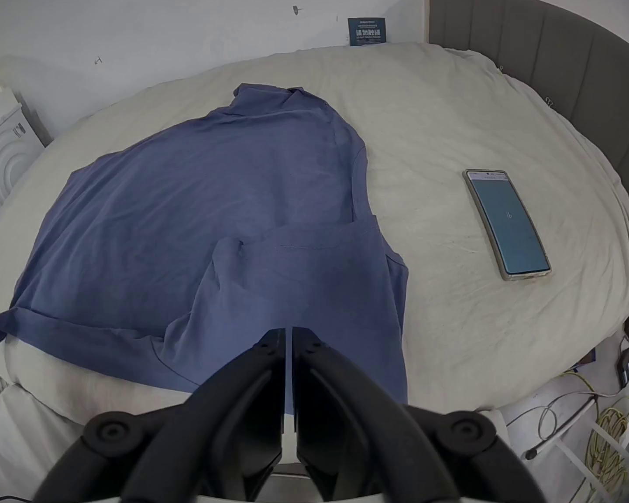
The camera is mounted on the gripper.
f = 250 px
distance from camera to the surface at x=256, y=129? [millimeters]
381 millimeters
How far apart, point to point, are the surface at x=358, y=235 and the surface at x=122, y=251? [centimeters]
30.0 centimeters
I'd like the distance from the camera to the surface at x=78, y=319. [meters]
0.213 meters
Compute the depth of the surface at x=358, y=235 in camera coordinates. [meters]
0.236 meters
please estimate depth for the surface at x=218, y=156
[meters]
0.353 meters
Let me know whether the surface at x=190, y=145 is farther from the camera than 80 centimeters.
nope
